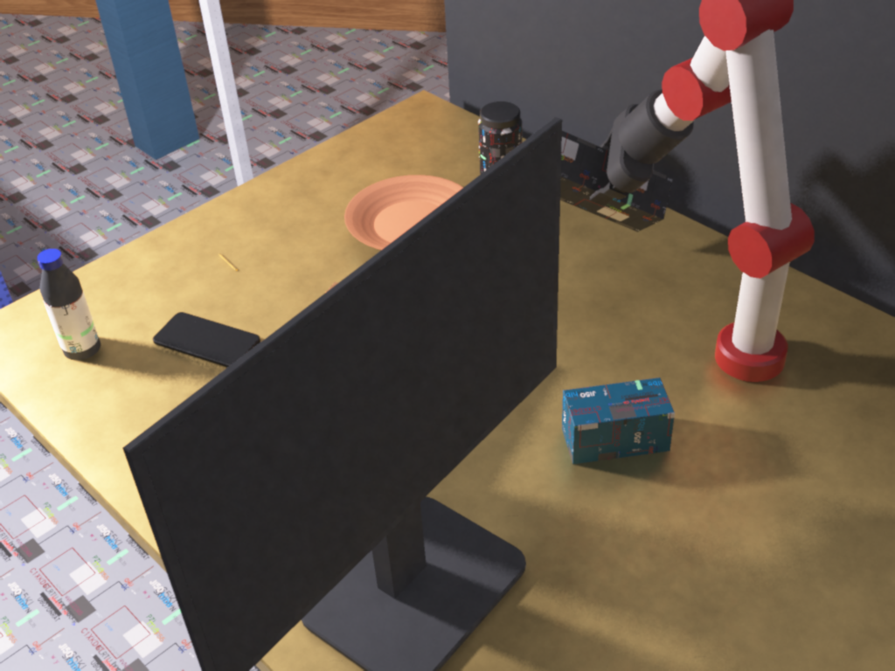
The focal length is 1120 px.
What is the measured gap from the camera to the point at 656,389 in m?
1.363

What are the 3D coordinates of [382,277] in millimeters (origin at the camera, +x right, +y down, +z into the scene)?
(-55, -49, 941)

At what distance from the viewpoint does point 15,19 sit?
445.3cm

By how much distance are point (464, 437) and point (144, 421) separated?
50.0 cm

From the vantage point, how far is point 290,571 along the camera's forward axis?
1.008 m

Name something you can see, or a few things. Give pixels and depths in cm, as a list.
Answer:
- bottle (67, 307): 149.6 cm
- phone (205, 339): 156.4 cm

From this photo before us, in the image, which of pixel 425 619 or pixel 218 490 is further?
pixel 425 619

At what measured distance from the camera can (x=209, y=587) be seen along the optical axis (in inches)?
36.11

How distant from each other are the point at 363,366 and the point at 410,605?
36.4 cm

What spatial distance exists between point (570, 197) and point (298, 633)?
0.731m

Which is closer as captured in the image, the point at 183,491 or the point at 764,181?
the point at 183,491

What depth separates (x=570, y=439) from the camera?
1363 millimetres

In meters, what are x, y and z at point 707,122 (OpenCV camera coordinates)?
(0.399, -0.327, 1.713)

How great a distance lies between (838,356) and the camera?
1.489 meters

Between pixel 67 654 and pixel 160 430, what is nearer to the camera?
pixel 160 430

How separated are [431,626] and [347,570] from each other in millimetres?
153

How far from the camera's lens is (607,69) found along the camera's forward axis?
5.946 ft

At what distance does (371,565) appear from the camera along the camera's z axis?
1258 millimetres
